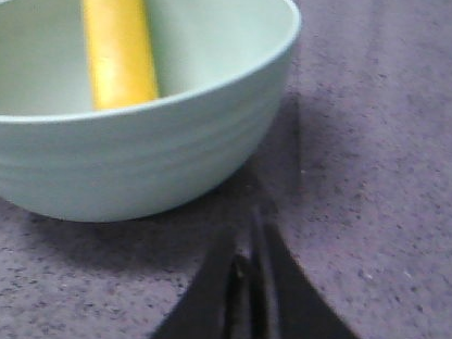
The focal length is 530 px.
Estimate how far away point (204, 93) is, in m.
0.21
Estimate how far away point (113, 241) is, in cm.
28.2
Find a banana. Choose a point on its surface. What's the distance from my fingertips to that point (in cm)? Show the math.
Where the fingertips would meet: at (250, 269), depth ≈ 11.7 cm
Banana: at (115, 25), depth ≈ 32.1 cm
Ahead = object depth - fingertip depth = 32.1 - 11.7 = 20.4 cm
Right of the fingertips ≈ -7.6 cm
Down from the fingertips ≈ -9.0 cm
Distance = √(ahead² + right² + down²) = √(20.4² + (-7.6)² + (-9.0)²) = 23.6 cm
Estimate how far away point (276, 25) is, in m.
0.31
